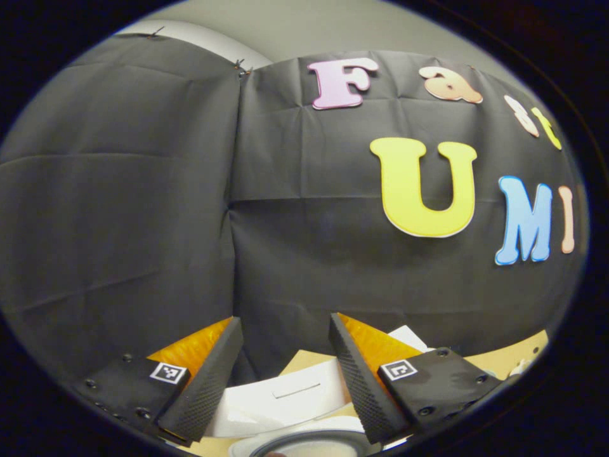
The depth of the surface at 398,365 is 67 millimetres.
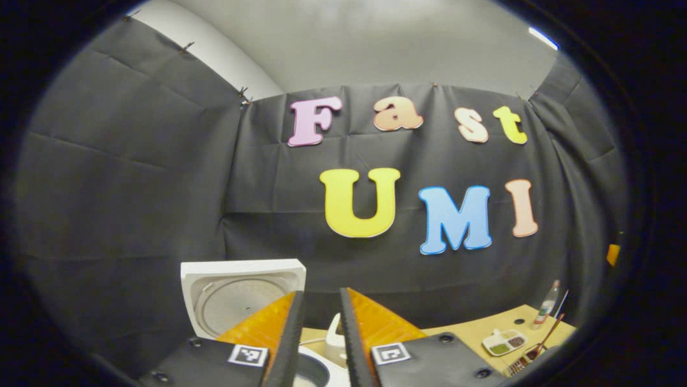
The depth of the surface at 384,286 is 746 millimetres.
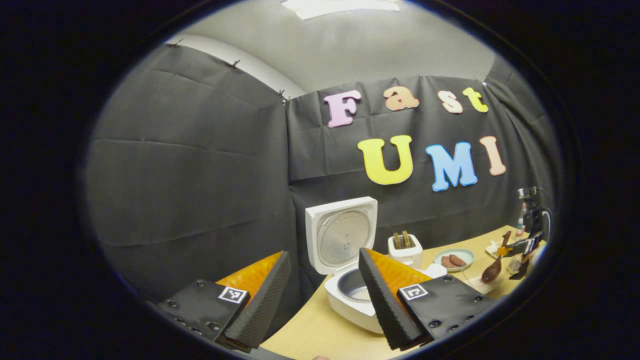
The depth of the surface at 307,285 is 1009 millimetres.
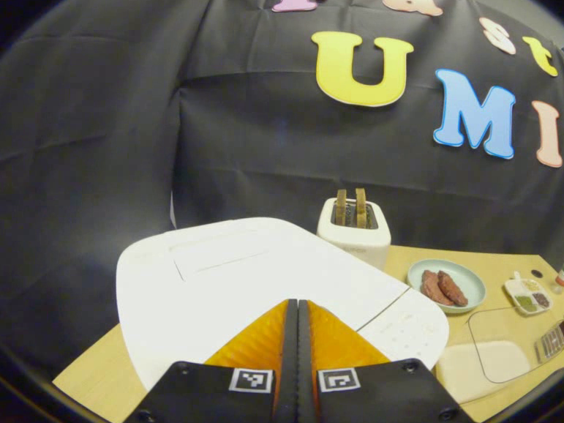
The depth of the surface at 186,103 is 791 millimetres.
